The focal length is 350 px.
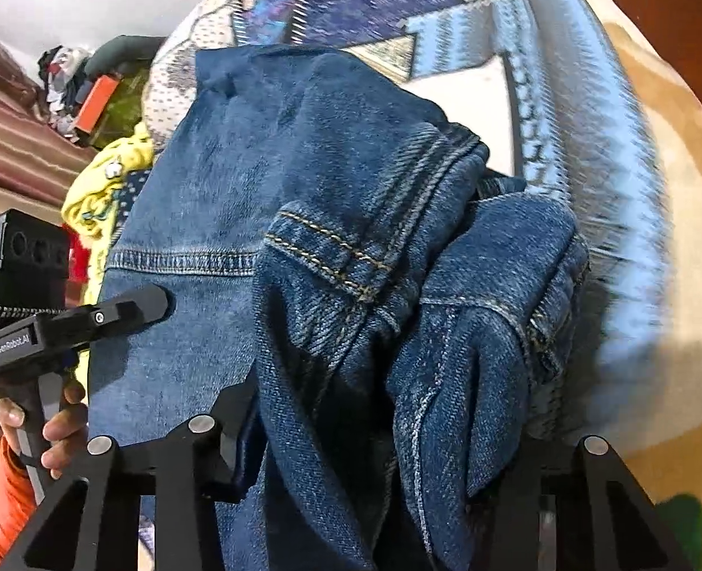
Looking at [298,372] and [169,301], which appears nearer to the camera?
[298,372]

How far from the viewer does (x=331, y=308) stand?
0.08 m

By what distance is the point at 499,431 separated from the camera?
6.4 cm

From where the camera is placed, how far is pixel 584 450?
0.07m

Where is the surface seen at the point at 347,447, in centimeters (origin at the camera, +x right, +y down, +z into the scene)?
(-0.1, 4.3, 8.7)

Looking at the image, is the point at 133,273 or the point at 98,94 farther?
the point at 98,94

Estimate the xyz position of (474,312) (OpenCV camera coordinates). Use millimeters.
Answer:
(27, 6, 72)

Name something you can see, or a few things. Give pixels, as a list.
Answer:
- tan blanket (697, 236)

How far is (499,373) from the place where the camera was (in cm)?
6.7

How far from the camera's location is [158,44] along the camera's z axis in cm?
122.4

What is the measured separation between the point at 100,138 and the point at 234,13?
1450mm

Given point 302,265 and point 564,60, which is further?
point 564,60

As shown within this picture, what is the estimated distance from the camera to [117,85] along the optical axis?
1.17m

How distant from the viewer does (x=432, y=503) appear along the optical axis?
0.212 ft

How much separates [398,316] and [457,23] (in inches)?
13.05

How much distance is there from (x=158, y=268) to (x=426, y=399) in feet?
0.47

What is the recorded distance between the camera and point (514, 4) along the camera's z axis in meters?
0.23

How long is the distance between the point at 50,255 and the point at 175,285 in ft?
0.46
